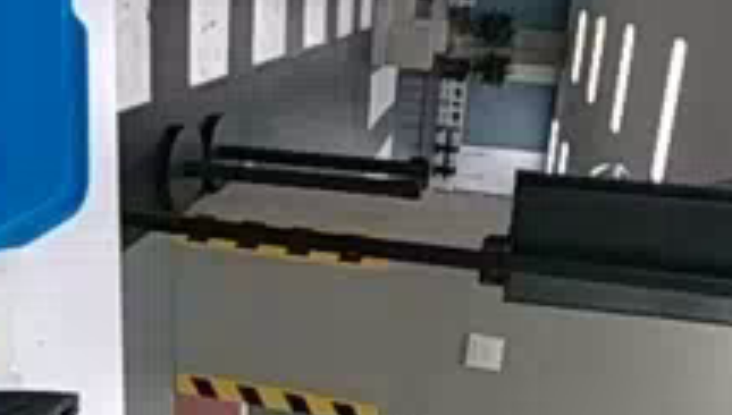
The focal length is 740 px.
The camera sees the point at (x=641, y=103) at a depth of 7050 mm.
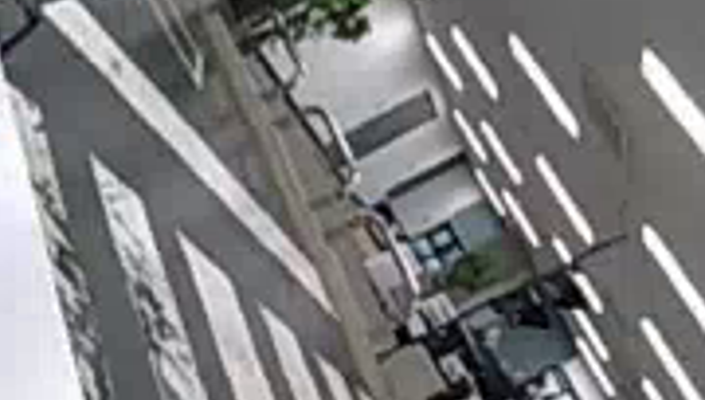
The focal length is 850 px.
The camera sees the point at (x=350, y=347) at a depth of 6857 mm.
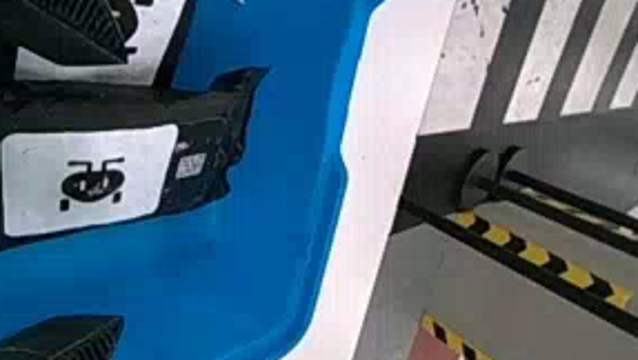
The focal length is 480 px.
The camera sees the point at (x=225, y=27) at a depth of 247 mm.
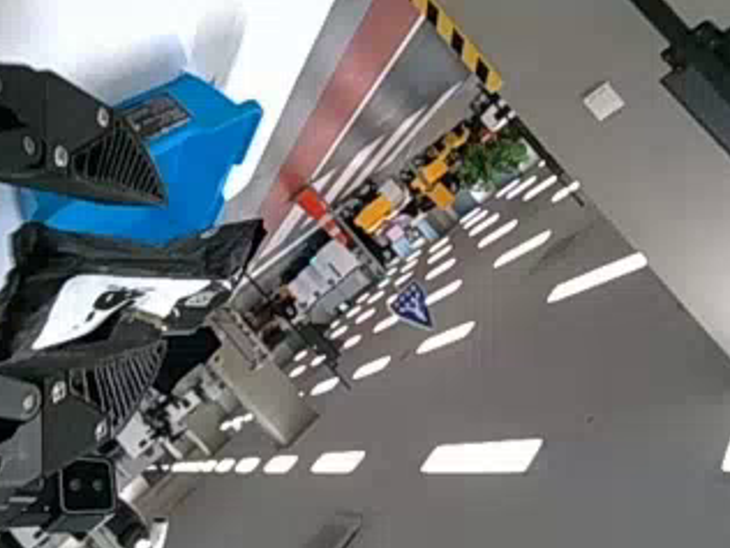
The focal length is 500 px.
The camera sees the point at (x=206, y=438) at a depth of 7136 mm.
